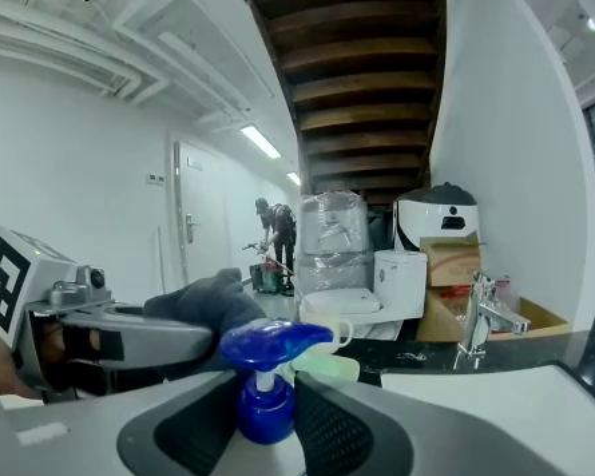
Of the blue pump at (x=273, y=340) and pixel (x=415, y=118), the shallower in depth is the blue pump at (x=273, y=340).
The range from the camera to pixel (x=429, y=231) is 1.14 m.
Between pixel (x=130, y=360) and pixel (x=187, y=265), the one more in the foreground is pixel (x=130, y=360).
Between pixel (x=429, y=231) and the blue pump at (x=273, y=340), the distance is 1.33 m.
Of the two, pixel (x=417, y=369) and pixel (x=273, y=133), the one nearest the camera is pixel (x=417, y=369).
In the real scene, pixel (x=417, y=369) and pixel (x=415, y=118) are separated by 1.92 m, point to point.
